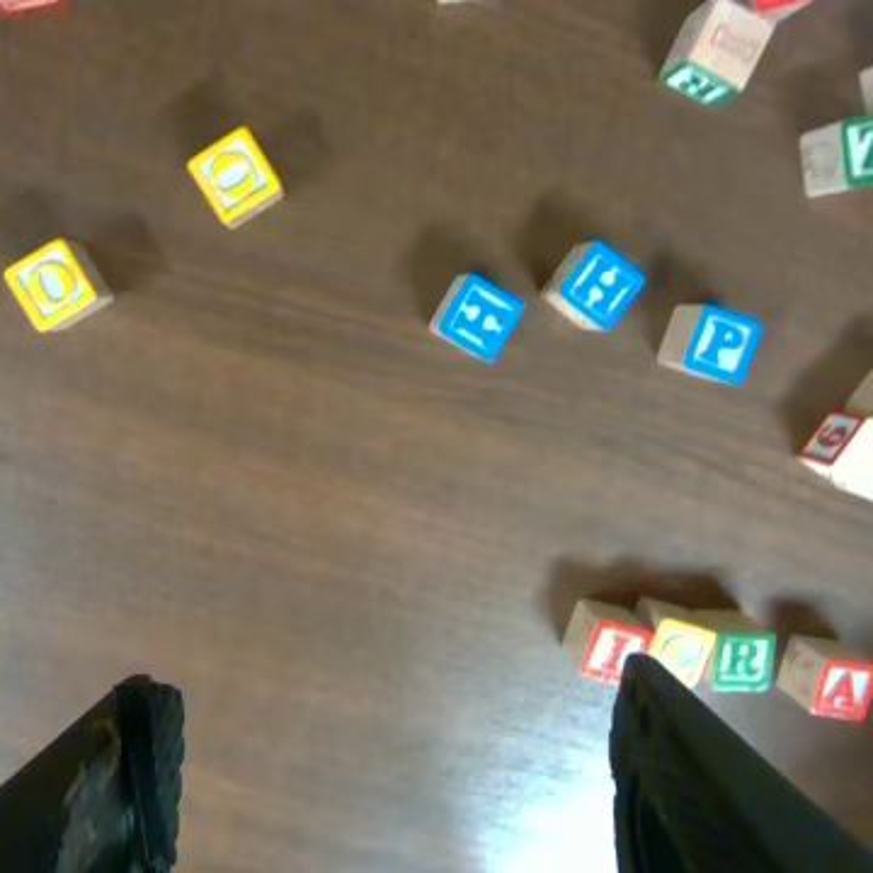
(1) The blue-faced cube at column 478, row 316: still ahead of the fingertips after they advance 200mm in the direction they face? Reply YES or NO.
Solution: YES.
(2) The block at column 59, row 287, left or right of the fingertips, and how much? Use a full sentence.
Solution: The lateral shift required before the jaws line up with the block at column 59, row 287 is 135mm to the left.
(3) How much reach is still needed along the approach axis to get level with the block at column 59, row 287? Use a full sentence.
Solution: Looking down the gripper's axis, the fingertips are behind the block at column 59, row 287 by 265mm.
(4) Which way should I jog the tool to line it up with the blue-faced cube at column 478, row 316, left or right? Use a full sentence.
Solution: To reach the blue-faced cube at column 478, row 316, the hand has to go right.
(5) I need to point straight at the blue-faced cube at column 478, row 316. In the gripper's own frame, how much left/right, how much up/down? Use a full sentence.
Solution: Aligning the claw with the blue-faced cube at column 478, row 316 in the end effector's frame takes 49mm to the right and 35mm down.
